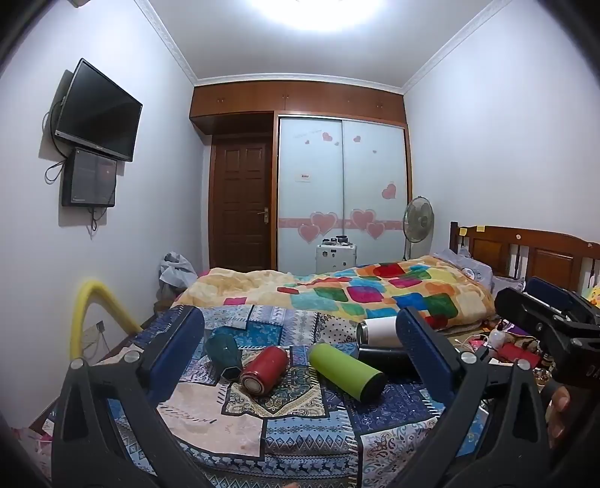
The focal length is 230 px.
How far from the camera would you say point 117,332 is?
1.059 metres

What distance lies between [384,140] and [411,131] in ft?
1.192

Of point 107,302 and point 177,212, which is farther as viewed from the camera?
point 177,212

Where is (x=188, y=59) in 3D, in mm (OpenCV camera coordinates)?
(-1151, -1872, 1597)

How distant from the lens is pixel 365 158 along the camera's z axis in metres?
2.334

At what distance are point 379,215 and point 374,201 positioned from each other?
6.24 inches

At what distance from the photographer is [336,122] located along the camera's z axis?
7.488ft

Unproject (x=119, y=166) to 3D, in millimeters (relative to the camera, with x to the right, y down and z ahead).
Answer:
(-1196, -496, 1119)

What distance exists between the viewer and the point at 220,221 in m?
2.916

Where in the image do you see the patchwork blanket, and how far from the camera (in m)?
(210,417), 0.271 m

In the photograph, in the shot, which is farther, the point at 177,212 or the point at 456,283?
the point at 177,212

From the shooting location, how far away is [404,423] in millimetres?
251

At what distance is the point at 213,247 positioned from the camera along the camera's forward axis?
2948 millimetres

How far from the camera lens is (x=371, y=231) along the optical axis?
2.408 m

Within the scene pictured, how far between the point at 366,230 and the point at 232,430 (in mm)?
2335

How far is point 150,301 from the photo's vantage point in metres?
1.548

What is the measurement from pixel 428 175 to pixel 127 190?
2648mm

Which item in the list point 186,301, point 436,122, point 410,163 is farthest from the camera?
point 410,163
